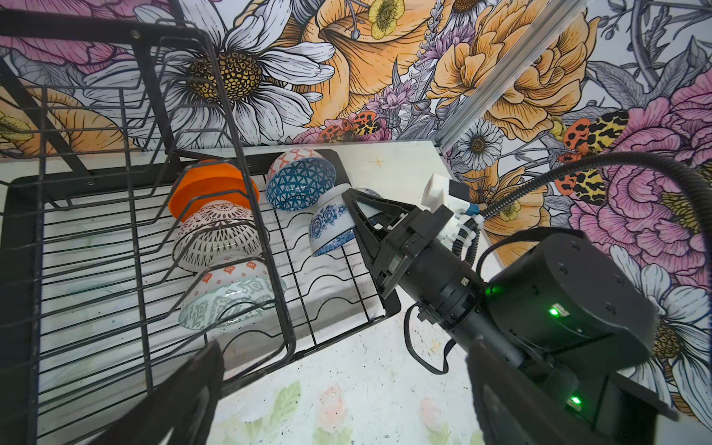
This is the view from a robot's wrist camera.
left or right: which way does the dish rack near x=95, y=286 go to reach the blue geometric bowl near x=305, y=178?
Right
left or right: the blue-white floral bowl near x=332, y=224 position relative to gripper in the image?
Left
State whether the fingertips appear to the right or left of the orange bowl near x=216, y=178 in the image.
Right
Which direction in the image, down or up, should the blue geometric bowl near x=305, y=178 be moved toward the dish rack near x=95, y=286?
Down
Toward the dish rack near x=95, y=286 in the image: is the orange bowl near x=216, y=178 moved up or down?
Down
